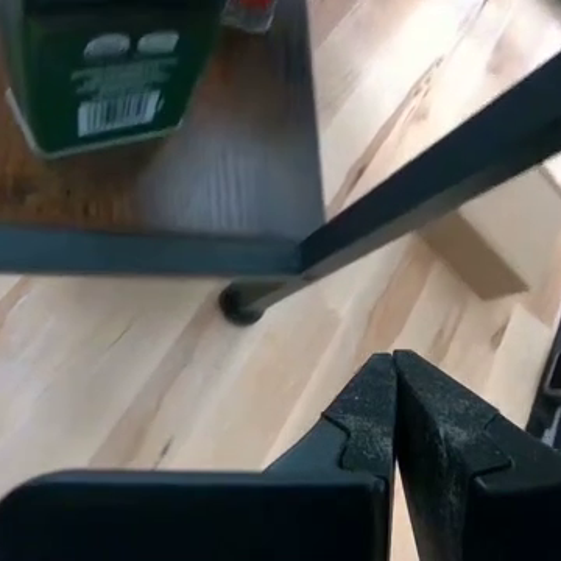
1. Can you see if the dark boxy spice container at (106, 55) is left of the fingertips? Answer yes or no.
Yes.
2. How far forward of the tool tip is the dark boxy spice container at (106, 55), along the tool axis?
Approx. 7.2 centimeters.
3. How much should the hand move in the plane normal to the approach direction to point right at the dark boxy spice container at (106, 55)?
Left 8.2 centimeters and up 6.9 centimeters.
